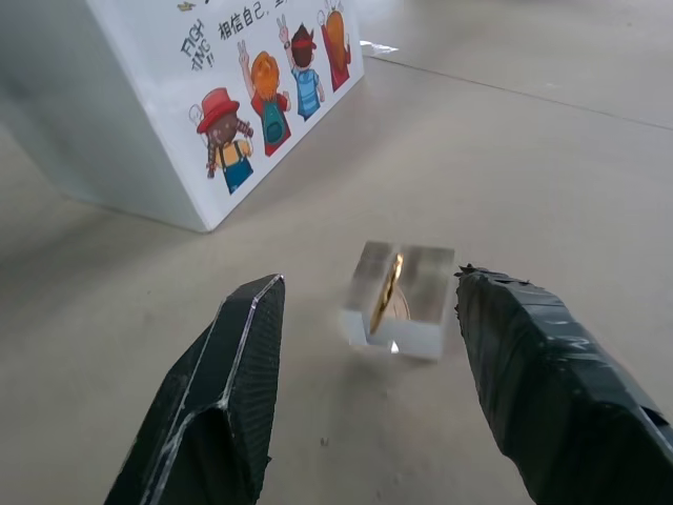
- the spot at pixel (370, 283) depth value: 129 mm
- farther object (the spot at pixel (440, 346) | the spot at pixel (188, 94)): the spot at pixel (188, 94)
- distance camera to the spot at pixel (273, 310): 97 mm
- the spot at pixel (370, 283) to the spot at pixel (548, 89) straight line: 170 mm
